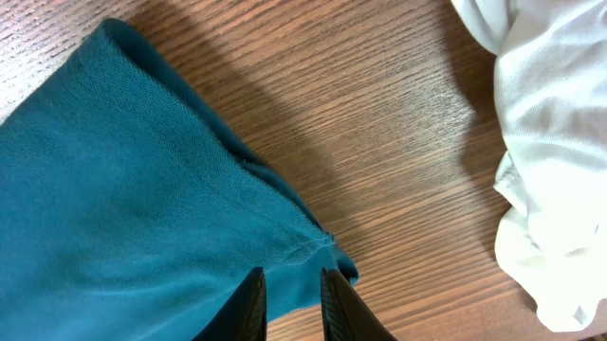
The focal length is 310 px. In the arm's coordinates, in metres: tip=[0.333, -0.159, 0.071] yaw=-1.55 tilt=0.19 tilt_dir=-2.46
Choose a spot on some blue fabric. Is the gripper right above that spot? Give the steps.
Blue fabric: at (148, 209)
Where the gripper would land: (283, 152)
Offset right in the picture ≈ -0.072 m
Offset up in the picture ≈ -0.024 m
Picture right, in the arm's axes = (cos(yaw), sin(yaw)) = (cos(-1.55), sin(-1.55)) = (0.021, -1.000)
Picture up, in the arm's axes = (-sin(yaw), cos(yaw)) = (1.000, 0.021)
Move = offset right × picture right + offset up × picture up = -0.072 × (0.021, -1.000) + (-0.024) × (1.000, 0.021) = (-0.026, 0.071) m
Goal = tip + move = (0.333, -0.159) + (-0.026, 0.071) = (0.307, -0.088) m
Distance to move = √((-0.026)² + 0.071²) = 0.076 m
Lined up (within 0.02 m)? 0.076 ≥ 0.02, so no
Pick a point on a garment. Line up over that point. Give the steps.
Garment: at (544, 34)
Where the gripper would land: (283, 152)
Offset right in the picture ≈ 0.092 m
Offset up in the picture ≈ 0.063 m
Picture right, in the arm's axes = (cos(yaw), sin(yaw)) = (cos(-1.55), sin(-1.55)) = (0.021, -1.000)
Picture up, in the arm's axes = (-sin(yaw), cos(yaw)) = (1.000, 0.021)
Move = offset right × picture right + offset up × picture up = 0.092 × (0.021, -1.000) + 0.063 × (1.000, 0.021) = (0.065, -0.091) m
Goal = tip + move = (0.333, -0.159) + (0.065, -0.091) = (0.398, -0.250) m
Distance to move = √(0.065² + (-0.091)²) = 0.112 m
Lined up before the move (within 0.02 m)? 0.112 ≥ 0.02, so no
